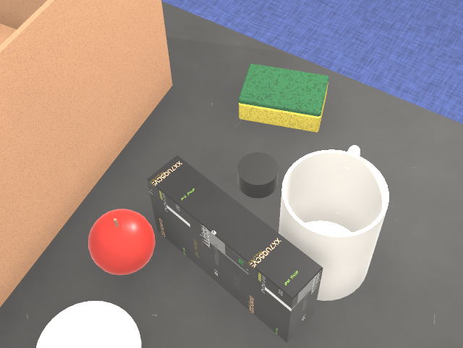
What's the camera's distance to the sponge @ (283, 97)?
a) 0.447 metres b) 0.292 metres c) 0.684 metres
c
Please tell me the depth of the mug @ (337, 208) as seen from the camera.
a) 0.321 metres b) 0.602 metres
b
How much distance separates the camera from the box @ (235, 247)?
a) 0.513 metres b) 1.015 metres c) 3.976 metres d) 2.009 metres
a
